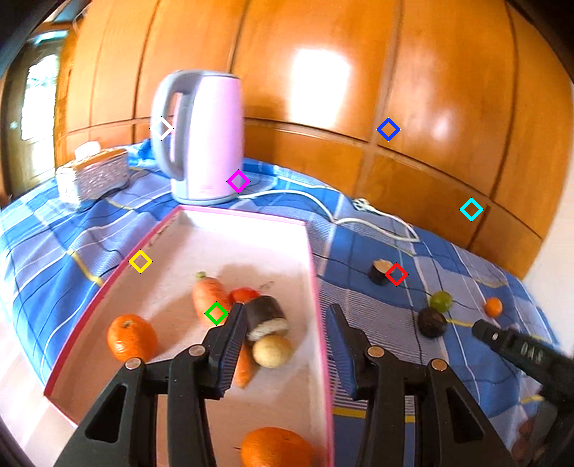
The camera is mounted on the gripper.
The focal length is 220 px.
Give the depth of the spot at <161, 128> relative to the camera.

24.6 centimeters from the camera.

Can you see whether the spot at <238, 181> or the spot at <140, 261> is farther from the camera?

The spot at <238, 181>, by depth.

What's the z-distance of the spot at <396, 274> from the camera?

Close to 31.1 centimeters.

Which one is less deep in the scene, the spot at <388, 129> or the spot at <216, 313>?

The spot at <216, 313> is nearer.

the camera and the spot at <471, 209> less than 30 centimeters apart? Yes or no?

No.

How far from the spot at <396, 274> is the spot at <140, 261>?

Approximately 35.0 centimeters.

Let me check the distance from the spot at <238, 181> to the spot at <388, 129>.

Just about 36.6 centimeters.

